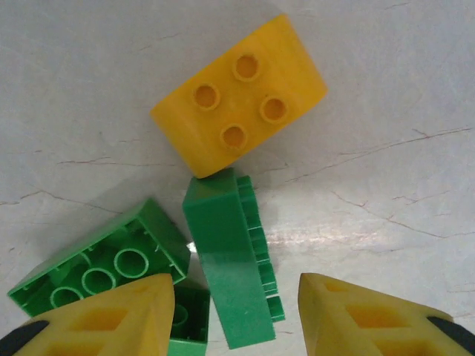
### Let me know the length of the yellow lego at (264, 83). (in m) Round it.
0.06 metres.

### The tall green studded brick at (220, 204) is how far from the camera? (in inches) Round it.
4 inches.

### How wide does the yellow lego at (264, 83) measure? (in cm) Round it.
Around 3 centimetres, I'd say.

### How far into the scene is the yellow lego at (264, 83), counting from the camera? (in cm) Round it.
Around 10 centimetres.

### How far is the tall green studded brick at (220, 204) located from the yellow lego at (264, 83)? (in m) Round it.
That's roughly 0.04 metres.

